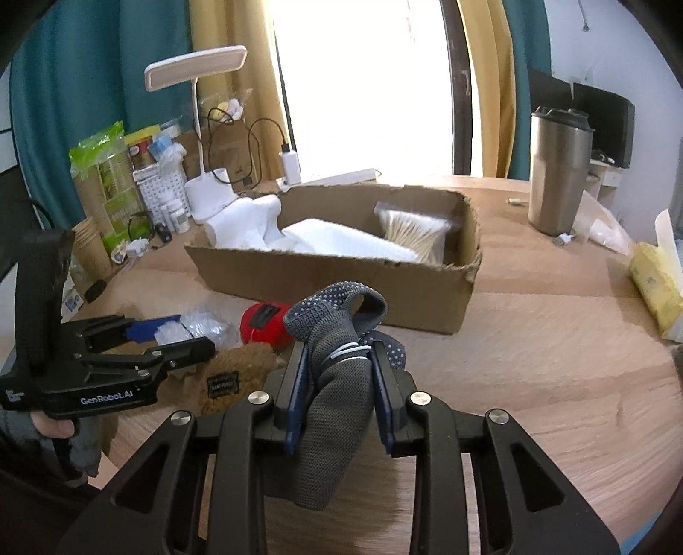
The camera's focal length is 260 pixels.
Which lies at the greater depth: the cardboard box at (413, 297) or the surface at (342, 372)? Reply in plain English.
It's the cardboard box at (413, 297).
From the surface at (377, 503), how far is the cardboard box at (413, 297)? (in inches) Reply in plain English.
Close to 5.2 in.
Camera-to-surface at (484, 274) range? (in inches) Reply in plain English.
The surface at (484, 274) sits about 9.2 in away.
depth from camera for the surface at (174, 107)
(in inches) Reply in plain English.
It's about 20.2 in away.
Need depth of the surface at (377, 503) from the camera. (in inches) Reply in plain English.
Depth: 4.2 in.
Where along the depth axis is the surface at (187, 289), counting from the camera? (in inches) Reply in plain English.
I'd say 11.4 in.
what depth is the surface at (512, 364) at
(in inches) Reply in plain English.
It's roughly 6.1 in from the lens.
